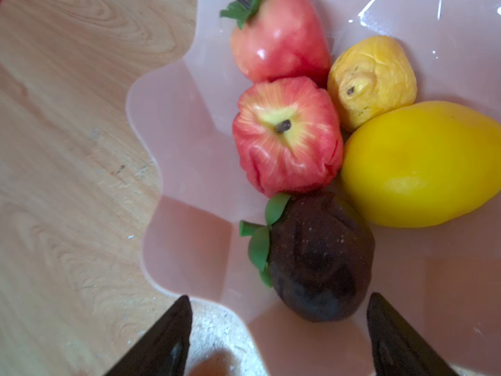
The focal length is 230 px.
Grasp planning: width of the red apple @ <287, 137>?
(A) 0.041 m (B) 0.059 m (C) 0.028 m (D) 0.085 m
(B) 0.059 m
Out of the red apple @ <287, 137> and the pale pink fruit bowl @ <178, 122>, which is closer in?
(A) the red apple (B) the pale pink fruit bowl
(A) the red apple
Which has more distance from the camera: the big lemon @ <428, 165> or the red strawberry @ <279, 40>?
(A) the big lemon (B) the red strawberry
(B) the red strawberry
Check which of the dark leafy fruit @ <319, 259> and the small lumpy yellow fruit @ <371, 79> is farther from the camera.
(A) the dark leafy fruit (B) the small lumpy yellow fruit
(B) the small lumpy yellow fruit
